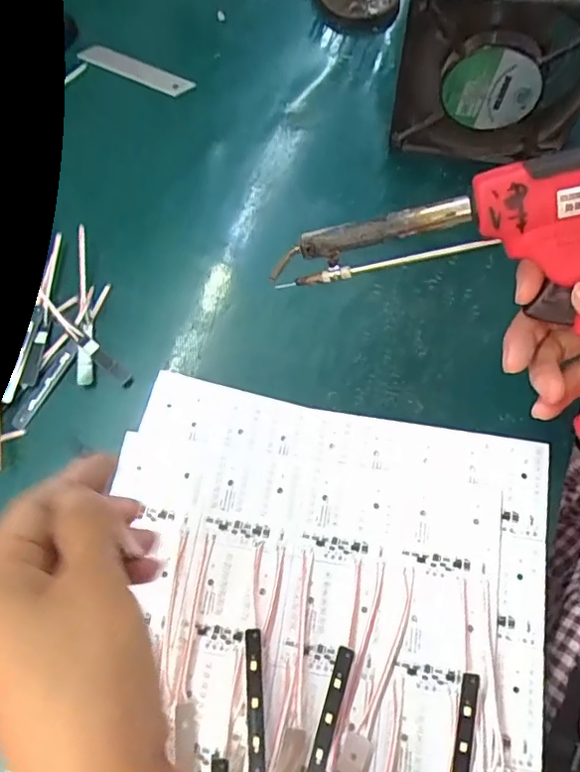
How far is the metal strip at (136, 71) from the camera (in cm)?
45.6
